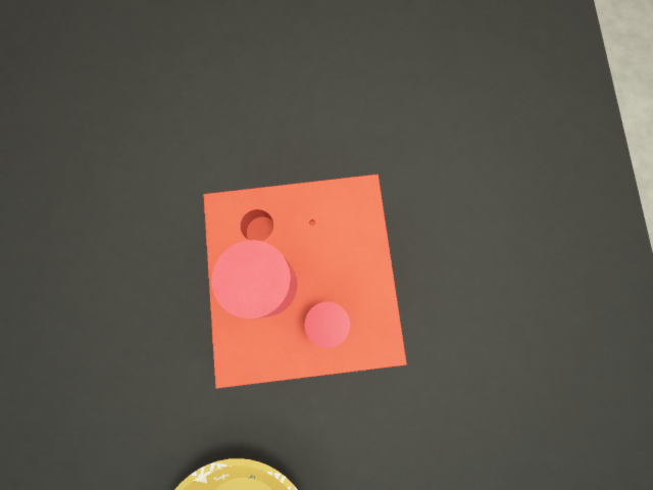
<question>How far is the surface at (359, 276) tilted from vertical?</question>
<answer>90 deg</answer>
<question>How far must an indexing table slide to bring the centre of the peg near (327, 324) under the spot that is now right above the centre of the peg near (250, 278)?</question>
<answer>5.0 cm</answer>
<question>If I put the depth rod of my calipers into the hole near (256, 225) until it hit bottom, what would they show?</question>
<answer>2.2 cm</answer>
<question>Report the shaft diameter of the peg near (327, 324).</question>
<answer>2.7 cm</answer>
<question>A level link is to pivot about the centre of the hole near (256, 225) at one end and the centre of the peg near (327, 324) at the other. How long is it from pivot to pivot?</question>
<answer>8.4 cm</answer>
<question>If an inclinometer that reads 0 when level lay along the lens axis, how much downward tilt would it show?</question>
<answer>80 deg</answer>
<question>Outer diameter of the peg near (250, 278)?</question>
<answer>4.4 cm</answer>
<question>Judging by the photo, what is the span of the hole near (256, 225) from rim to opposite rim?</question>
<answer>2.4 cm</answer>
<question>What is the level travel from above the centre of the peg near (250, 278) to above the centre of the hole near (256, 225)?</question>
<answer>4.2 cm</answer>
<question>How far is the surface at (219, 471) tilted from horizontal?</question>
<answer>54 deg</answer>
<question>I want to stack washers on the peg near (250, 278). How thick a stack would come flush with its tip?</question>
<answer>4.9 cm</answer>
